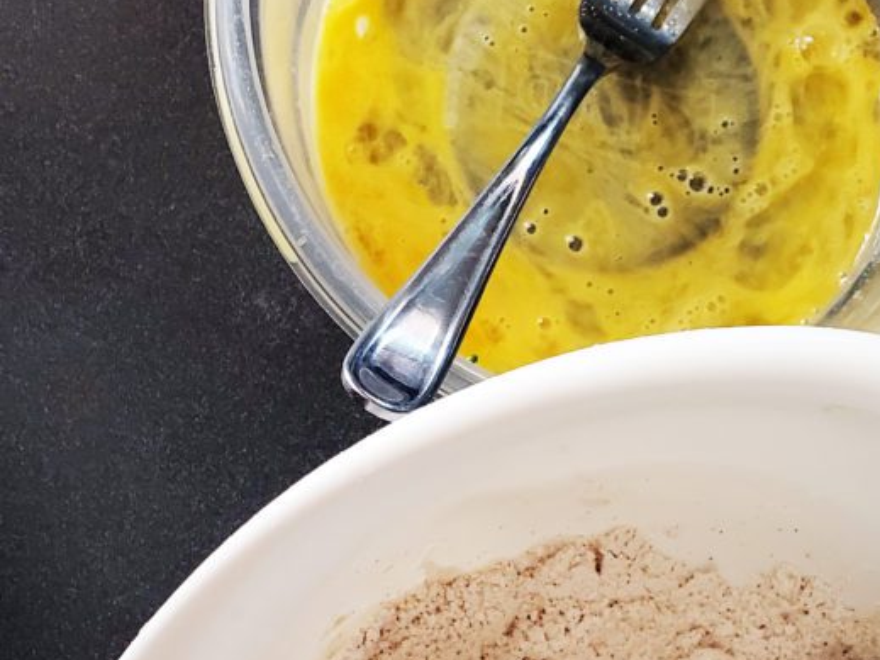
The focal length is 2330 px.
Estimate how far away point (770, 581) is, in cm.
60.8
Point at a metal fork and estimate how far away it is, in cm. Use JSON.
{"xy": [612, 38], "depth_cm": 63.8}
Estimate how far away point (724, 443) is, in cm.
56.1
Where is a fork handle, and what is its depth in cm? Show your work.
Position in the image: (453, 277)
Endpoints: (367, 409), (595, 58)
Size in the image = √((595 − 367)² + (409 − 58)²) = 419 px
Real size ≈ 10.8 cm
Depth = focal length × real size / size in the image = 2330 × 10.8 / 419 = 60.1 cm
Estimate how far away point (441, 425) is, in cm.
51.9
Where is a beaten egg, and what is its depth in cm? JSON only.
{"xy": [643, 143], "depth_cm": 65.4}
